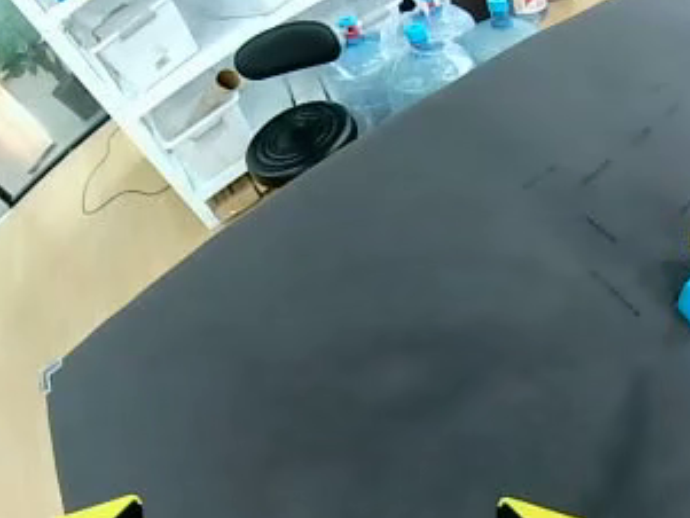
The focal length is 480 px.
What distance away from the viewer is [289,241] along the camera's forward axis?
17.97 inches

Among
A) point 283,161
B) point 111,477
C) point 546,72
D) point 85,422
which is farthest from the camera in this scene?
point 283,161

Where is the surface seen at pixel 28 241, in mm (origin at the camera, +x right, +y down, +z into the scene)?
(-1802, -159, 2348)

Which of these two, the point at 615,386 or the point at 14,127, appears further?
the point at 14,127

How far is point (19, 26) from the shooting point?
2169 millimetres

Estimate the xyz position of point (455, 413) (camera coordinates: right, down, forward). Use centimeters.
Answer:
(7.5, 10.2, 30.7)

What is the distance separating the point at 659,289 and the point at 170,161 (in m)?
1.493

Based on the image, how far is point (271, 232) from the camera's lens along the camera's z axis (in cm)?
47.2

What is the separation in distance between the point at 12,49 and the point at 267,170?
2333mm

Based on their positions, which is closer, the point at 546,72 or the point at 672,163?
the point at 672,163

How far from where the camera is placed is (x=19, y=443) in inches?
57.76

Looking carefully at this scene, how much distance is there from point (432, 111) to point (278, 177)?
73.8 centimetres

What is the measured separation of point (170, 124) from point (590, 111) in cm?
141.8

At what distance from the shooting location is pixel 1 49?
2.183 m

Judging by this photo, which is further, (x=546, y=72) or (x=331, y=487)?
(x=546, y=72)

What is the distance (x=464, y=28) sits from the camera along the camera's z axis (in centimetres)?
131.8

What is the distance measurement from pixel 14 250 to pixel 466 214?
281.1 cm

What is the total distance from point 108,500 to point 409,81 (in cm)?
123.8

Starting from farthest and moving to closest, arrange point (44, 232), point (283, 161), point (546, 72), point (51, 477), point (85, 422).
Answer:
point (44, 232), point (51, 477), point (283, 161), point (546, 72), point (85, 422)

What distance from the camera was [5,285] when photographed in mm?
2184

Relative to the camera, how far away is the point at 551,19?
1.835 meters

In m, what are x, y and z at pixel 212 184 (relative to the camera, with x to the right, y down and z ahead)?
(-0.464, -0.271, 1.651)

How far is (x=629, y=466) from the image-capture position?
0.244m
